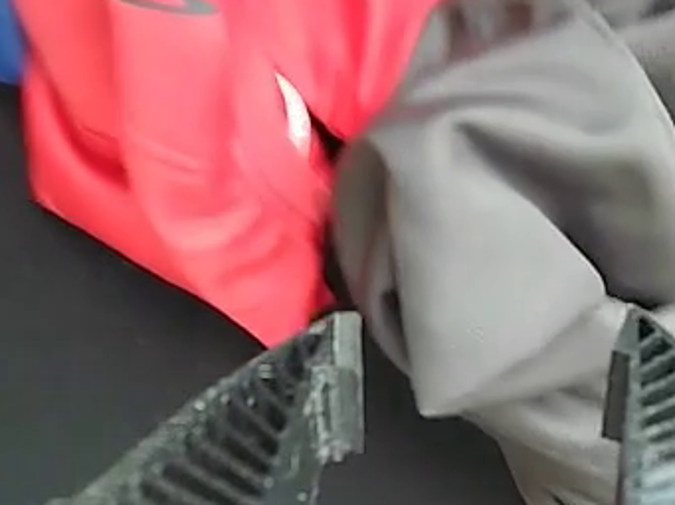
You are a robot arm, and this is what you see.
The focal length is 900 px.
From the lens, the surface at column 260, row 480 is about 102 millimetres away.
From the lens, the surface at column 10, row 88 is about 309 millimetres away.
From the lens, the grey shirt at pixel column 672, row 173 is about 215 millimetres away.
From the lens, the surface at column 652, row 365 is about 115 millimetres away.
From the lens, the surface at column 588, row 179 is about 216 millimetres away.
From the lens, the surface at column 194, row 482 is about 101 millimetres away.
